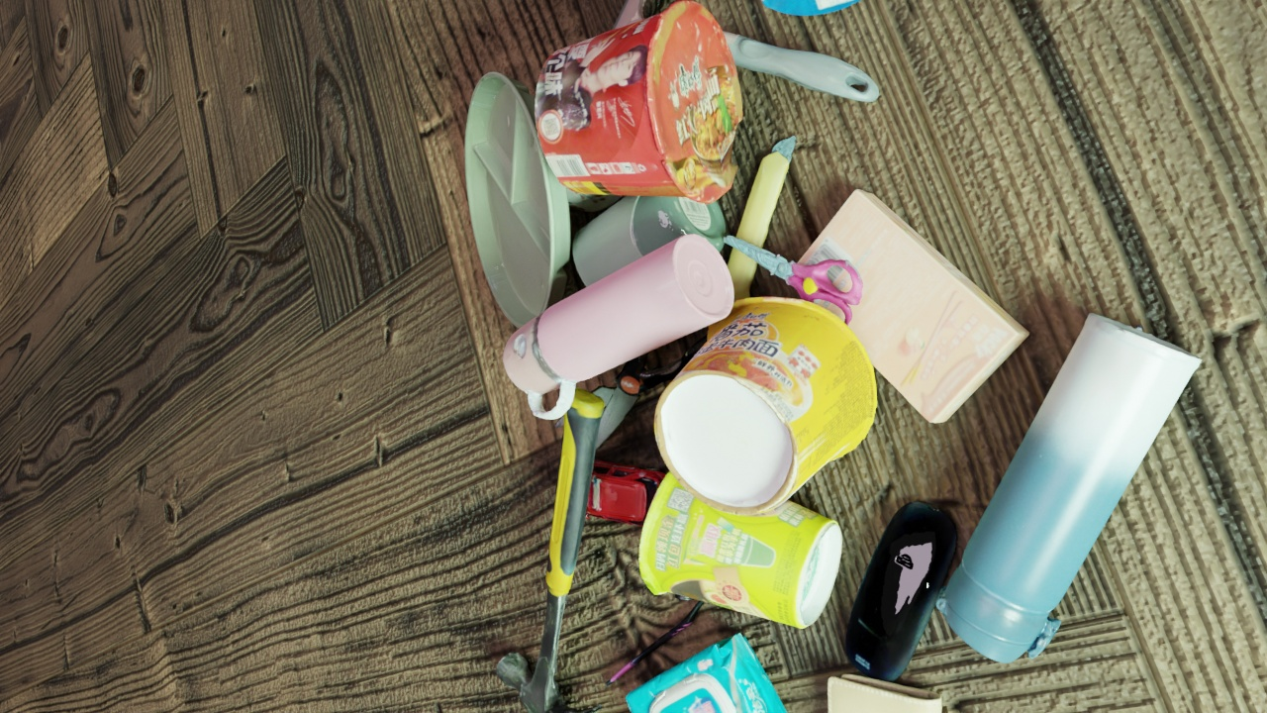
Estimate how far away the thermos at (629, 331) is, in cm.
69.0
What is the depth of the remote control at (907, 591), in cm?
64.0
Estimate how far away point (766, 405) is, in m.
0.586
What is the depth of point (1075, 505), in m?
0.521
